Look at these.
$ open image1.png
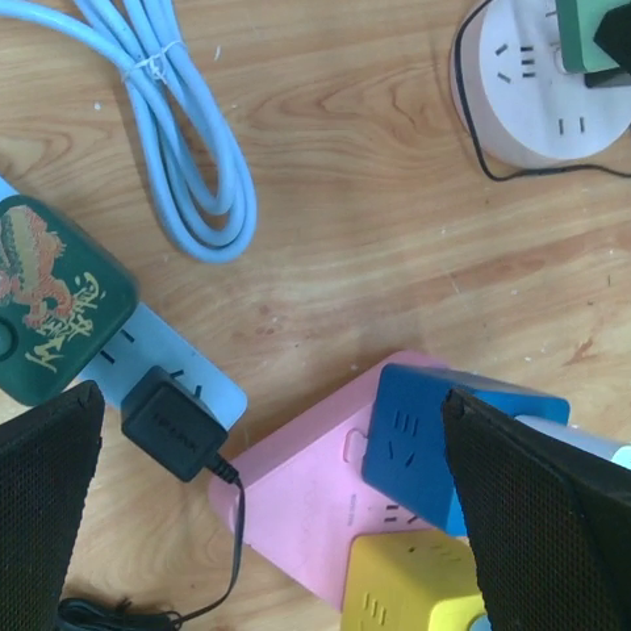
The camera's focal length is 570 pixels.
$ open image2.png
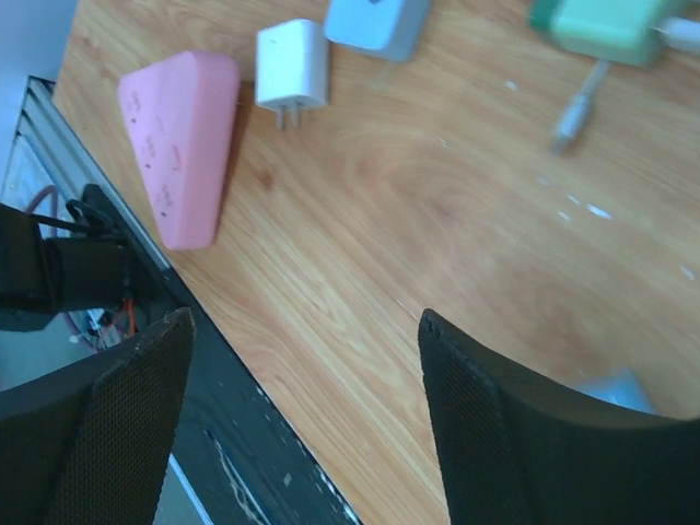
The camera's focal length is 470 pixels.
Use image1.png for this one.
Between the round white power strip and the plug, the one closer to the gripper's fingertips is the plug.
